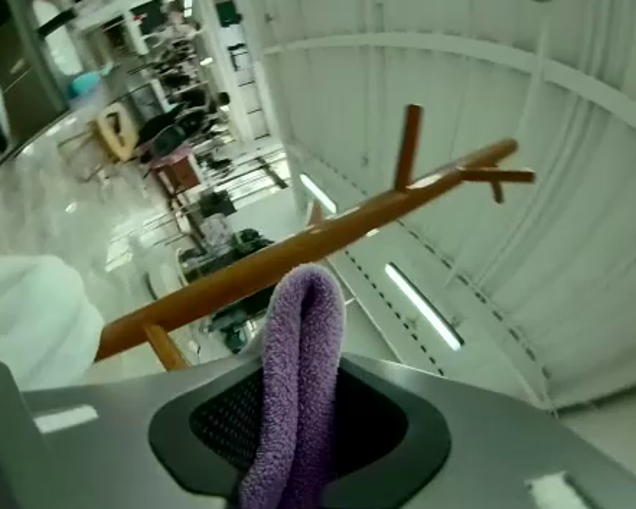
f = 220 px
Operator: Give me the range from the camera to the cloth near column 297, row 388.
Robot: ~8 cm
Operator: how far away is the pole near column 319, row 244 from the cloth near column 297, row 388
Robot: ~14 cm
Operator: Between the spot at pixel column 221, row 217 and the pole near column 319, row 244, which is further from where the shot was taken?
Robot: the spot at pixel column 221, row 217
Operator: need distance the spot at pixel column 421, row 248 to the spot at pixel column 463, row 124
Robot: ~133 cm
Operator: From this vantage point, how far off is the spot at pixel column 106, row 173?
Robot: ~167 cm
Operator: Could you estimate how far the spot at pixel column 120, row 186 is from the camera?
Robot: ~193 cm
